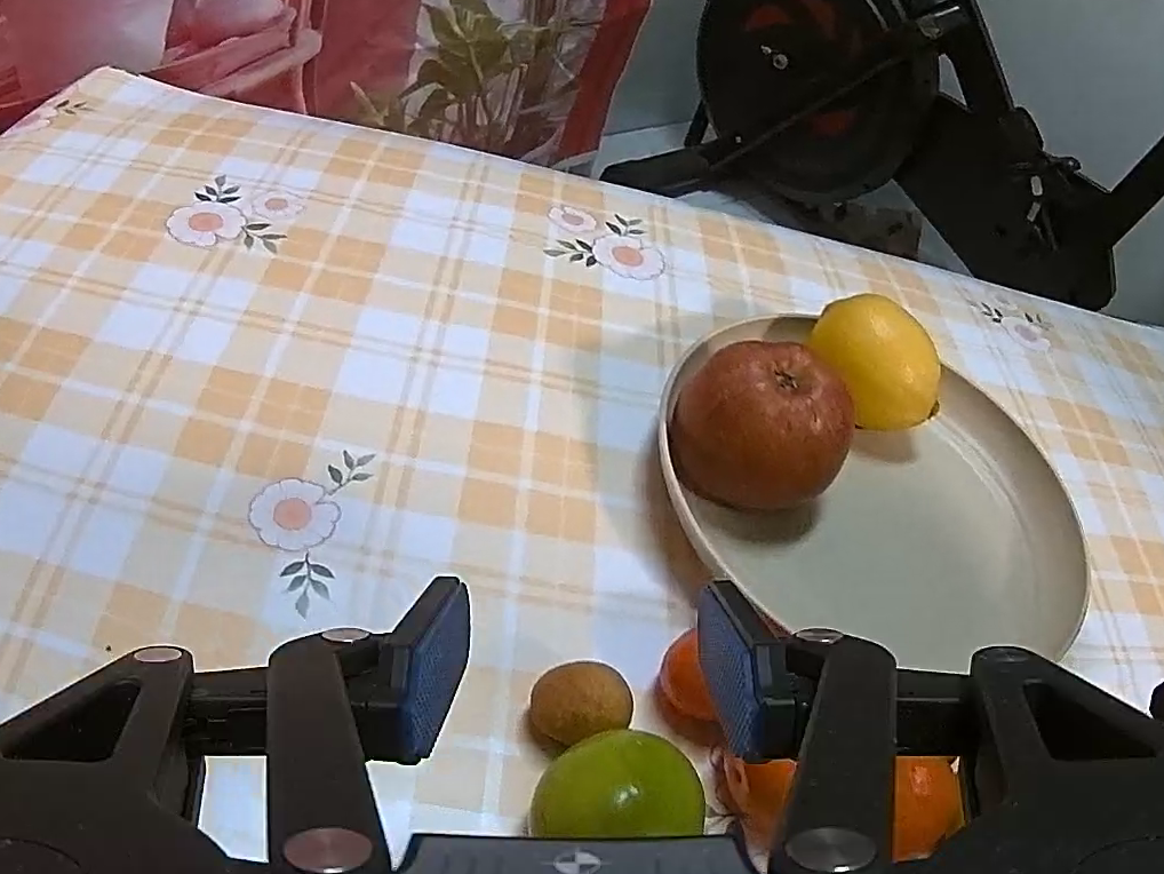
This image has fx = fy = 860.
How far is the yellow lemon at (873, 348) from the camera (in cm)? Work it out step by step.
Actual span ≈ 6.4 cm
Edge pixels: (844, 298), (919, 424)
Apparent span = √((919 - 844)² + (424 - 298)²) = 147 px
Distance = focal length × actual span / apparent span = 860 × 6.4 / 147 = 37.4 cm
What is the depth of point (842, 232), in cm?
150.7
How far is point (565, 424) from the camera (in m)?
0.339
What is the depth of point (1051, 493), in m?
0.344
